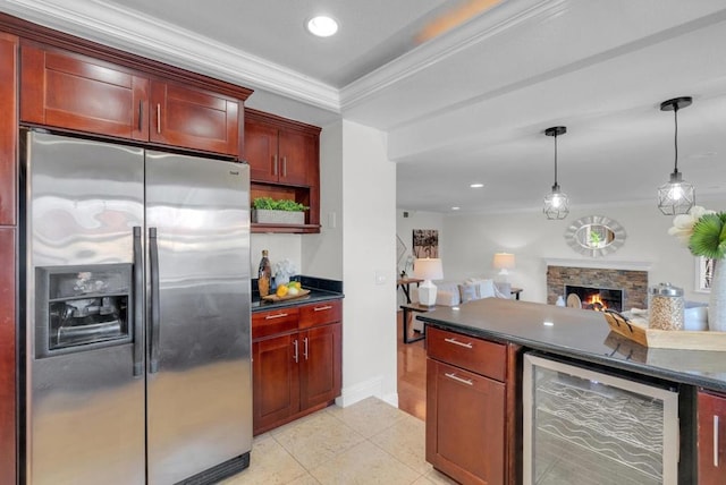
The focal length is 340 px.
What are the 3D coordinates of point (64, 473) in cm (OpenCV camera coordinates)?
(-136, 105, 157)

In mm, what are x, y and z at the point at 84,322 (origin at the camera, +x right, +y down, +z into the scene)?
(-1348, 387, 1670)

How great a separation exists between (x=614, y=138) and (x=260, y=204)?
9.66ft

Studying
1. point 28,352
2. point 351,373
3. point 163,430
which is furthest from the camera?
point 351,373

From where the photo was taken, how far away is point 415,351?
522cm

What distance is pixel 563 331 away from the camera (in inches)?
67.7

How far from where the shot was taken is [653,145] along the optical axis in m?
3.03

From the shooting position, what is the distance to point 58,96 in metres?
1.61

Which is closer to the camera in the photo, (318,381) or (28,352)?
(28,352)

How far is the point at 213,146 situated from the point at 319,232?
1214mm

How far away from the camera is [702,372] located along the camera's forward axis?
119 cm

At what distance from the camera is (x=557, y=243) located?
7.65 metres

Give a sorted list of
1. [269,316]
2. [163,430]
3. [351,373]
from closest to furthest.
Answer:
[163,430] → [269,316] → [351,373]

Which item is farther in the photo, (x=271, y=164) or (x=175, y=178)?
(x=271, y=164)

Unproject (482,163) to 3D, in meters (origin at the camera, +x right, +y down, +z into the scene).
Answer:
(1.31, -0.86, 3.78)

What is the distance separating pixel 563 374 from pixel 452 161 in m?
2.49

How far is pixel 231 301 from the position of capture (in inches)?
80.7

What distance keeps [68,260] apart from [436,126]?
8.03ft

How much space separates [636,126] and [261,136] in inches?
111

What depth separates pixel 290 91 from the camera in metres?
2.37

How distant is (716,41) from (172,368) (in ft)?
10.0

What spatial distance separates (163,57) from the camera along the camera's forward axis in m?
1.89

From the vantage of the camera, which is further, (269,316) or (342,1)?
(269,316)
